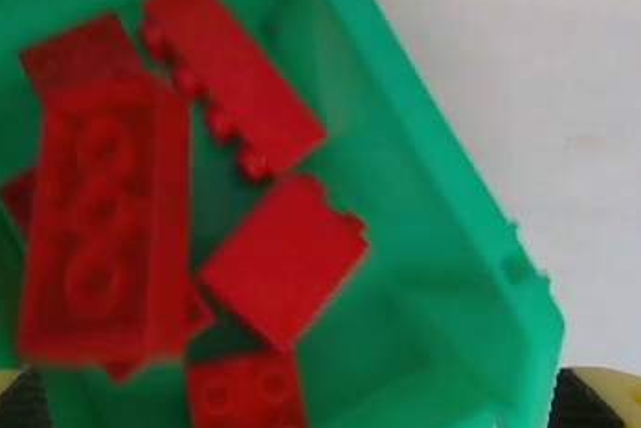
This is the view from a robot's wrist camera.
Input: To bring the long red brick seen at (x=109, y=221) to the middle of the view, should the image content be dragged right or left?
[A] left [B] right
Output: [B] right
Input: If this image were rotated 180 degrees, which side of the long red brick seen at (x=109, y=221) would the gripper be on, left or right?
[A] left [B] right
Output: [A] left
